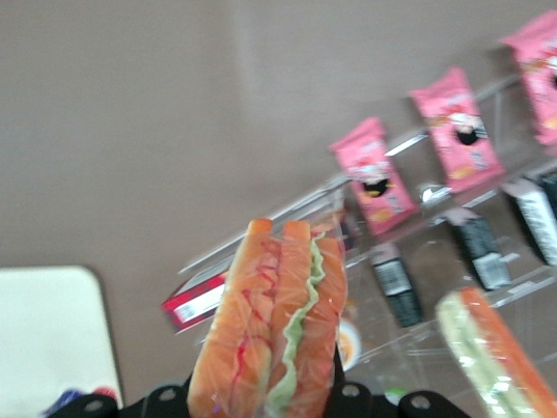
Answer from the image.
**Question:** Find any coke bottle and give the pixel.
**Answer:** I'd need a view that shows the coke bottle, and this one doesn't.

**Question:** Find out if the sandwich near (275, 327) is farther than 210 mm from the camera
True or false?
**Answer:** false

